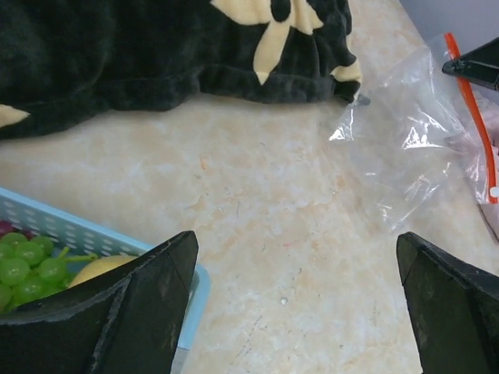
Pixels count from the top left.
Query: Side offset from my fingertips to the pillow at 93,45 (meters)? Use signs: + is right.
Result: -0.177
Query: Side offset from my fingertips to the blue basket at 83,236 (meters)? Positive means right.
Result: -0.172
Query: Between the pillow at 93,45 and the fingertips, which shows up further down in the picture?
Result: The fingertips
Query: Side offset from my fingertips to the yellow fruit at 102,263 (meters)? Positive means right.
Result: -0.142
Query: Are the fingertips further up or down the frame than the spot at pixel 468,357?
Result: Up
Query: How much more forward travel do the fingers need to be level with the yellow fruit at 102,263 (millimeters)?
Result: 44
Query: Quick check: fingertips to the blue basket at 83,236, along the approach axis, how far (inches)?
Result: 2.9
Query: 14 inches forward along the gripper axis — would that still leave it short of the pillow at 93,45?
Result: No
